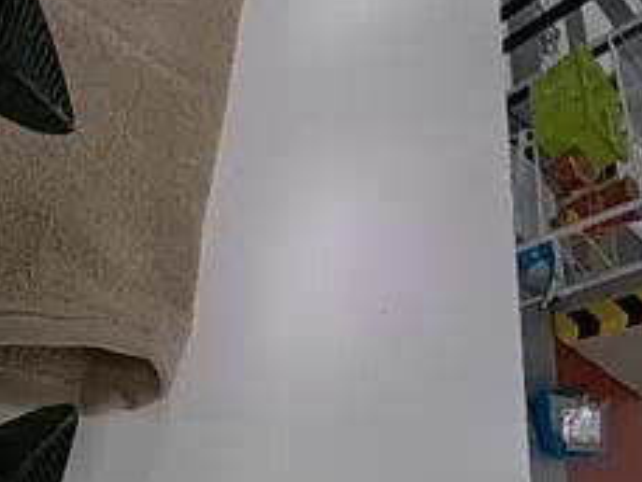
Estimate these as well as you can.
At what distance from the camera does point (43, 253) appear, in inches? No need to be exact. 11 in
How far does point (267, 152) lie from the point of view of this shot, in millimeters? 402 mm
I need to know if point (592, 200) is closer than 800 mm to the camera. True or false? false
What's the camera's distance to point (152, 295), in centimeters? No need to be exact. 30 cm
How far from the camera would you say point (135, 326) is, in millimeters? 264 mm
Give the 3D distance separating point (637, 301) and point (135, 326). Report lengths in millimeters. 2321 mm
